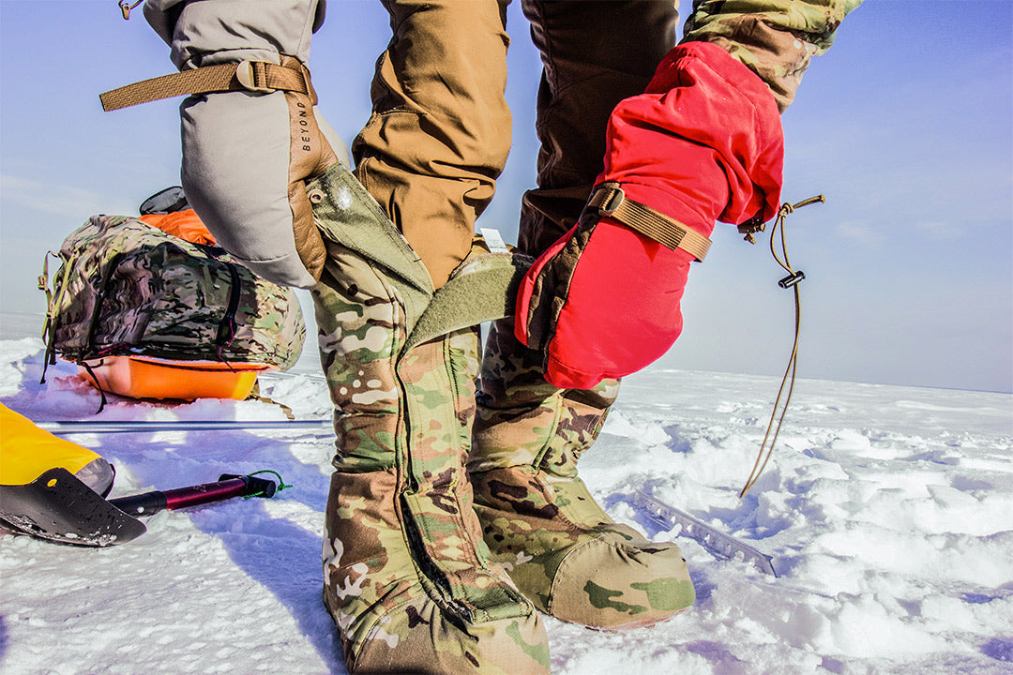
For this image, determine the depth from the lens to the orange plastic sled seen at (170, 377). 174.1 cm
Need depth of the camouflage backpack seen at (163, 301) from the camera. 163.5 cm
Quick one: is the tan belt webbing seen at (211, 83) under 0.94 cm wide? no
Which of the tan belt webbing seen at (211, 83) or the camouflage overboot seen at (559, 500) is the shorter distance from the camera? the tan belt webbing
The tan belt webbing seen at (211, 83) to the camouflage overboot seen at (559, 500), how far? 52.9 cm
